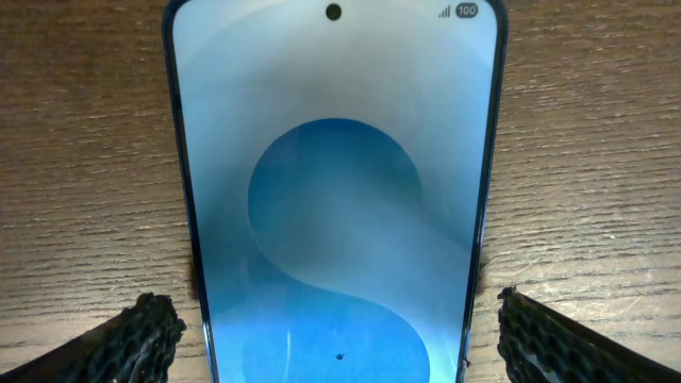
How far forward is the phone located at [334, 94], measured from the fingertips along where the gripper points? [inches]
about 0.5 in
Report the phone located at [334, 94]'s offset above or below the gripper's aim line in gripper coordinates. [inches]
2.2 in up
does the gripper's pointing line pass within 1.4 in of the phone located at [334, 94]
nope
